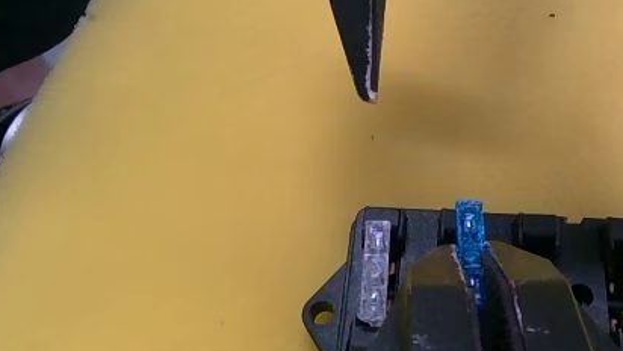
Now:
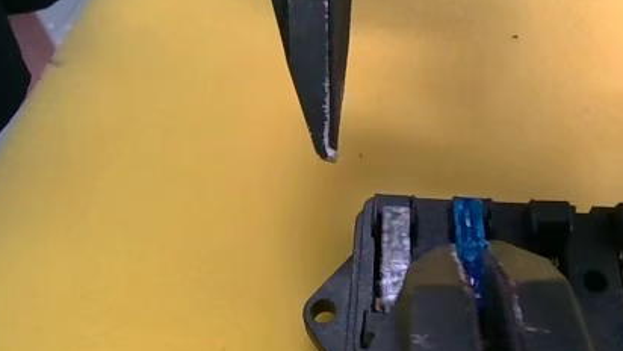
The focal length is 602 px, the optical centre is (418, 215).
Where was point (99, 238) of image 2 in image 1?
[119, 201]
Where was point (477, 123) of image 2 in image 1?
[496, 110]
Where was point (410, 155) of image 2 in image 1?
[423, 140]
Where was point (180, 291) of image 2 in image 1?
[189, 261]
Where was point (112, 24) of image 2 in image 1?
out of view
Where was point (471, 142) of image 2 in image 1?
[486, 132]
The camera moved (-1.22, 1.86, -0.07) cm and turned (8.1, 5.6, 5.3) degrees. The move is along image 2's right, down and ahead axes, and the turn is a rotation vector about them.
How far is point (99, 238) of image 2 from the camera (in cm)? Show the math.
In image 1: (119, 201)
Lens distortion: small
Without the rotation = (119, 201) rotated by (-8.1, -5.6, -5.3) degrees = (42, 321)
Parallax in y = 321 − 238 = 83 px
Pixels from centre = 321 − 215 = 106 px
Depth = (focal length × move down − pixels from centre × move ahead) / parallax = (602 × 1.86 − 106 × (-0.07)) / 83 = (1119.72 − (-7.42)) / 83 = 1127.14 / 83 = 13.6 cm
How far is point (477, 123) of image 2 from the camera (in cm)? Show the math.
In image 1: (496, 110)
Lens distortion: small
Without the rotation = (496, 110) rotated by (-8.1, -5.6, -5.3) degrees = (430, 193)
Parallax in y = 193 − 123 = 70 px
Pixels from centre = 193 − 215 = -22 px
Depth = (focal length × move down − pixels from centre × move ahead) / parallax = (602 × 1.86 − (-22) × (-0.07)) / 70 = (1119.72 − 1.54) / 70 = 1118.18 / 70 = 16.0 cm
